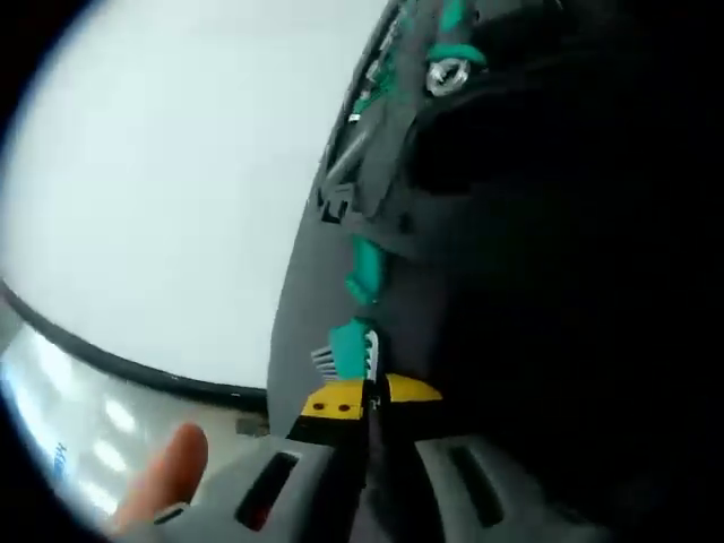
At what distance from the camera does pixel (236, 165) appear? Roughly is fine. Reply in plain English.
Estimated at 355mm.

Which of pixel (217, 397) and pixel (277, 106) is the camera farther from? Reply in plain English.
Pixel (217, 397) is the more distant one.

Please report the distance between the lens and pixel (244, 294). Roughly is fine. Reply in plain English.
Pixel (244, 294) sits about 428mm away.

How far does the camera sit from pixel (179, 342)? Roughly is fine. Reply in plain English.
381mm from the camera.

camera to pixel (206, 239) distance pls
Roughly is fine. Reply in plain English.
It's roughly 367mm from the lens.

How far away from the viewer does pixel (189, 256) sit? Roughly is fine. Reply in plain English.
Pixel (189, 256) sits about 358mm away.

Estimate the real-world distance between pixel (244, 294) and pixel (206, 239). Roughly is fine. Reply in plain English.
~133mm

